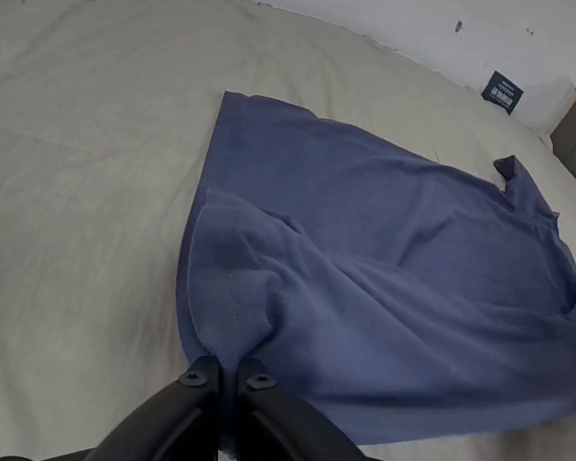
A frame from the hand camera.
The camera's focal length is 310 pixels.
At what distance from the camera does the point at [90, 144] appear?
217 millimetres.
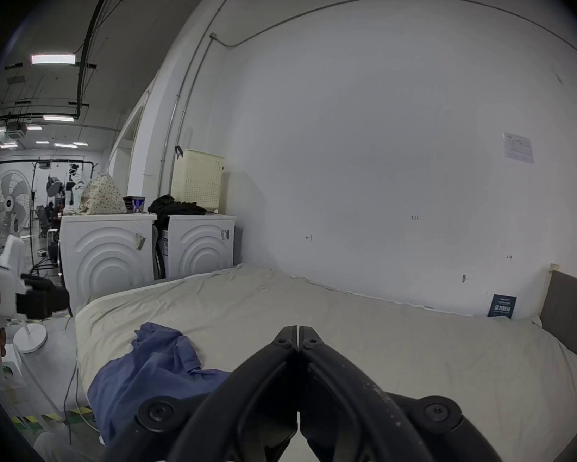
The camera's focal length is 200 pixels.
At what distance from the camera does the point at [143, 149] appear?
1570 millimetres.
